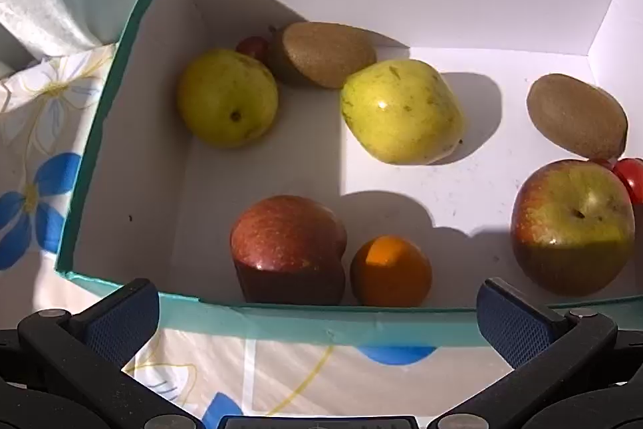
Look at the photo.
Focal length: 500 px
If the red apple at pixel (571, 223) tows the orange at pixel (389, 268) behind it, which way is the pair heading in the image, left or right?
right
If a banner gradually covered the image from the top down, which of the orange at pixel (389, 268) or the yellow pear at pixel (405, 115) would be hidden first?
the yellow pear
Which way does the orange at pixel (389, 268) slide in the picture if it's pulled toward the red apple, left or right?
right
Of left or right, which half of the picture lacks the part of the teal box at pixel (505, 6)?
left
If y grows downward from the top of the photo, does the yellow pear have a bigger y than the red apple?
no
